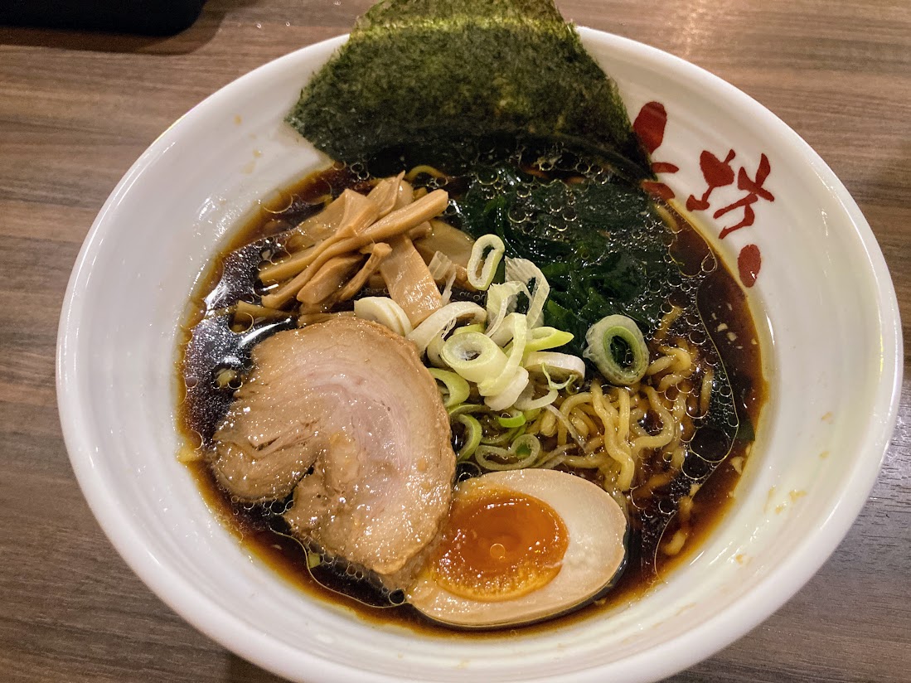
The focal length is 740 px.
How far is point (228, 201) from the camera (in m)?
0.218
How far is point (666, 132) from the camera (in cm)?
21.5
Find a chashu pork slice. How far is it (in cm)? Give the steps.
Pixel: (343, 441)
Edge pixels: (267, 339), (424, 546)
Size in pixels = √((424 − 267)² + (546 − 339)²) = 260 px
Actual size ≈ 6.6 cm
Distance from the camera = focal length × actual size ÷ size in pixels = 740 × 6.6 ÷ 260 = 18.8 cm
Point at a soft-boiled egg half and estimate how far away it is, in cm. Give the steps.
Pixel: (521, 549)
Edge pixels: (406, 597), (622, 511)
Size in pixels = √((622 − 406)² + (597 − 511)²) = 232 px
Actual size ≈ 5.5 cm
Distance from the camera = focal length × actual size ÷ size in pixels = 740 × 5.5 ÷ 232 = 17.5 cm
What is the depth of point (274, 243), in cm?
22.4
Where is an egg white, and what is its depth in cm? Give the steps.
Pixel: (578, 560)
Edge pixels: (435, 620), (616, 504)
Size in pixels = √((616 − 435)² + (620 − 504)²) = 215 px
Actual size ≈ 5.1 cm
Distance from the camera = focal length × actual size ÷ size in pixels = 740 × 5.1 ÷ 215 = 17.6 cm
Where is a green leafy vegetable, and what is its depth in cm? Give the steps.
Pixel: (577, 239)
Edge pixels: (475, 172), (666, 302)
Size in pixels = √((666 − 475)² + (302 − 172)²) = 231 px
Actual size ≈ 7.0 cm
Distance from the camera = focal length × actual size ÷ size in pixels = 740 × 7.0 ÷ 231 = 22.4 cm
